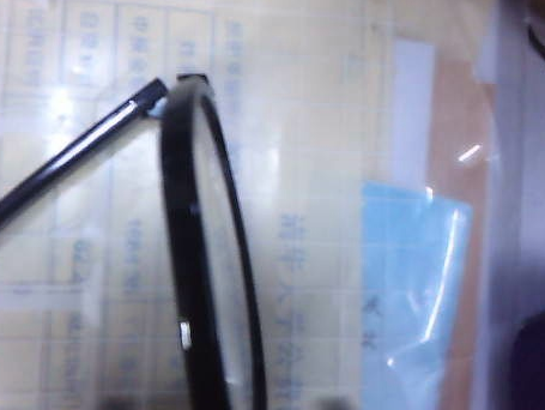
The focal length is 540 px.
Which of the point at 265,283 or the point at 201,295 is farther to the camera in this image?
the point at 265,283

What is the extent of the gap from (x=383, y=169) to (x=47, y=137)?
74 millimetres

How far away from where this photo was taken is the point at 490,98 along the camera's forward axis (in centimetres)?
13.4

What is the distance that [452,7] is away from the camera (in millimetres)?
130

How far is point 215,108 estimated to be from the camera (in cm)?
11.6

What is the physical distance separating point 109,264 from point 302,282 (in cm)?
4.1

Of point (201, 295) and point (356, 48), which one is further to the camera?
point (356, 48)

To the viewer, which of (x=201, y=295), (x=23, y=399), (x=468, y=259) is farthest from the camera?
(x=468, y=259)

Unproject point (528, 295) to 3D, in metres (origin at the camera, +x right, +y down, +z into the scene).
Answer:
(0.064, 0.023, 0.137)

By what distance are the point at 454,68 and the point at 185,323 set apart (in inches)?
3.86

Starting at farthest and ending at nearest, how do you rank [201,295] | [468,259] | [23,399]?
1. [468,259]
2. [23,399]
3. [201,295]

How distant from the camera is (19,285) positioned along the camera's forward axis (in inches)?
4.38

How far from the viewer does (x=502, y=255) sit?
0.14m

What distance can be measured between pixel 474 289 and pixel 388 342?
0.084ft

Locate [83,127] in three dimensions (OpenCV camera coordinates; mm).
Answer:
(-39, -16, 114)

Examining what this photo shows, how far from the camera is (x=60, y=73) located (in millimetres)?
113

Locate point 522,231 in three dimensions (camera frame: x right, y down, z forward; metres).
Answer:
(0.063, 0.007, 0.138)

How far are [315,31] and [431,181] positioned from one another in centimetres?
4.4

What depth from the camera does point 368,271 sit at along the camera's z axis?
125mm

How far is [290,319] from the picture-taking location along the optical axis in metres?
0.12

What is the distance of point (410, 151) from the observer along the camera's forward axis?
0.13 m
